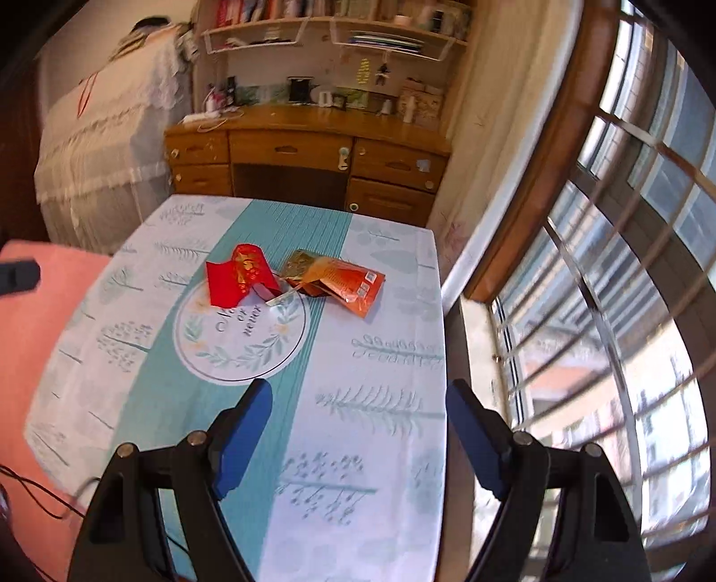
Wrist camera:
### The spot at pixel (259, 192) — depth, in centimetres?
102.6 centimetres

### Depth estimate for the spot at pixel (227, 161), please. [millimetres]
886 millimetres

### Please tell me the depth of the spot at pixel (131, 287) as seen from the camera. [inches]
13.9 inches

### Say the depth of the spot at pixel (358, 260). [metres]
0.463 metres

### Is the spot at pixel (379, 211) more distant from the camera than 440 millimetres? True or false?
true

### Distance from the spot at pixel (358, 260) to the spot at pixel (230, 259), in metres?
0.220 metres

